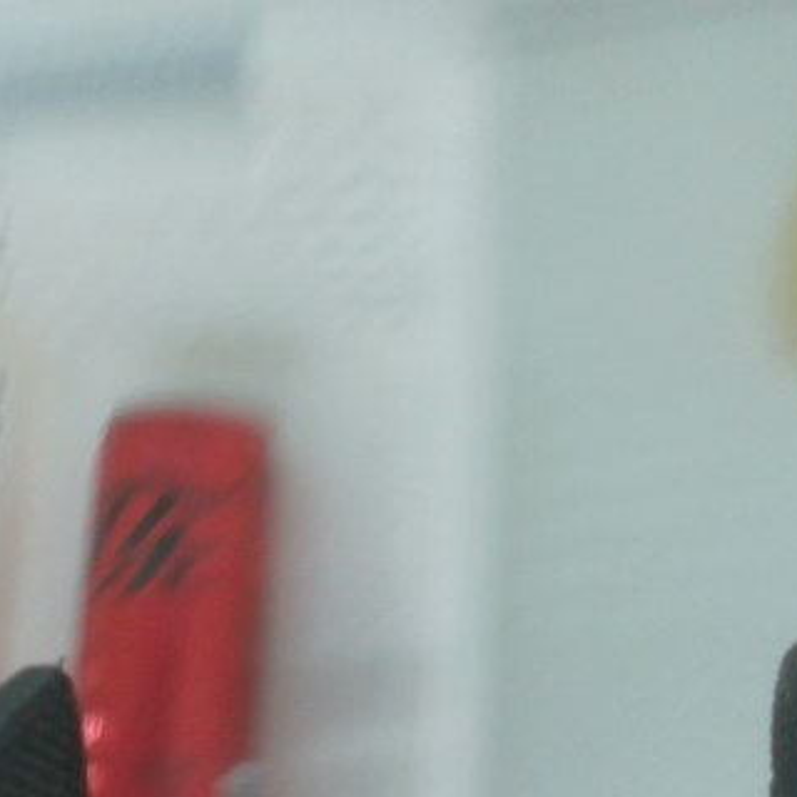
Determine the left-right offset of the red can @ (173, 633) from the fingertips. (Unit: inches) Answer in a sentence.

The horizontal offset in the image from the tool tip to the red can @ (173, 633) is 2.5 inches left.

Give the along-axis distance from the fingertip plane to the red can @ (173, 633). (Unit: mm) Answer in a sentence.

The red can @ (173, 633) lies ahead of the gripper tips, along the gripper axis, by 172 millimetres.

